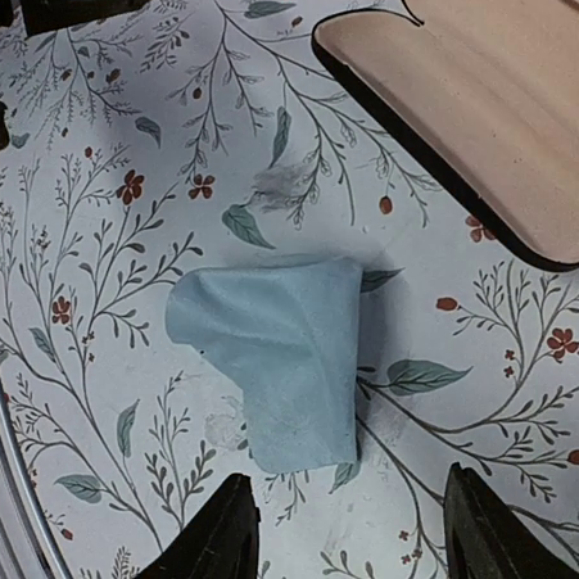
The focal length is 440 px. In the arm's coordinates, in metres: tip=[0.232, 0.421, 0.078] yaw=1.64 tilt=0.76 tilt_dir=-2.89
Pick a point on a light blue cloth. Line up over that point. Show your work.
Light blue cloth: at (275, 328)
Going straight down, the gripper lands at: (381, 455)
Gap right in the image ≈ -0.035 m
Gap up in the image ≈ 0.049 m
Image right, in the arm's axes = (cos(yaw), sin(yaw)) = (cos(1.64), sin(1.64)) = (-0.069, 0.998)
Image up, in the arm's axes = (-sin(yaw), cos(yaw)) = (-0.998, -0.069)
Move = gap right × image right + gap up × image up = -0.035 × (-0.069, 0.998) + 0.049 × (-0.998, -0.069) = (-0.046, -0.038) m
Goal = tip + move = (0.232, 0.421) + (-0.046, -0.038) = (0.186, 0.383) m
Length of the move = √((-0.046)² + (-0.038)²) = 0.060 m
Lined up already (within 0.02 m)? 0.060 ≥ 0.02, so no
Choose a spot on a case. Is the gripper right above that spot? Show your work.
Case: at (527, 94)
Going straight down, the gripper lands at: (381, 455)
Gap right in the image ≈ 0.074 m
Gap up in the image ≈ 0.146 m
Image right, in the arm's axes = (cos(yaw), sin(yaw)) = (cos(1.64), sin(1.64)) = (-0.069, 0.998)
Image up, in the arm's axes = (-sin(yaw), cos(yaw)) = (-0.998, -0.069)
Move = gap right × image right + gap up × image up = 0.074 × (-0.069, 0.998) + 0.146 × (-0.998, -0.069) = (-0.151, 0.064) m
Goal = tip + move = (0.232, 0.421) + (-0.151, 0.064) = (0.081, 0.485) m
Length of the move = √((-0.151)² + 0.064²) = 0.164 m
Lined up (within 0.02 m)? 0.164 ≥ 0.02, so no
